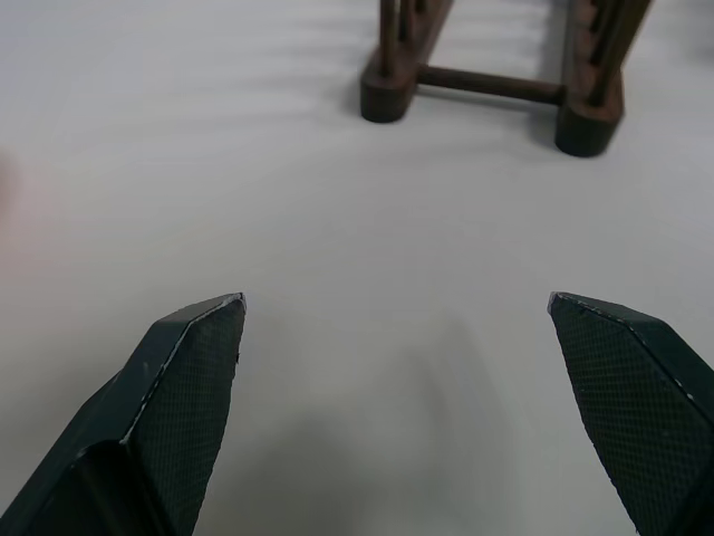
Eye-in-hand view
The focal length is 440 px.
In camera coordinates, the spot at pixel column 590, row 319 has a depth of 3 inches.
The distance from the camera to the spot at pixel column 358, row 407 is 5 inches.
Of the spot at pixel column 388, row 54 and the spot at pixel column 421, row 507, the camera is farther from the spot at pixel column 388, row 54.
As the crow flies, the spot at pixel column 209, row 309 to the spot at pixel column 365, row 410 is 2 inches.
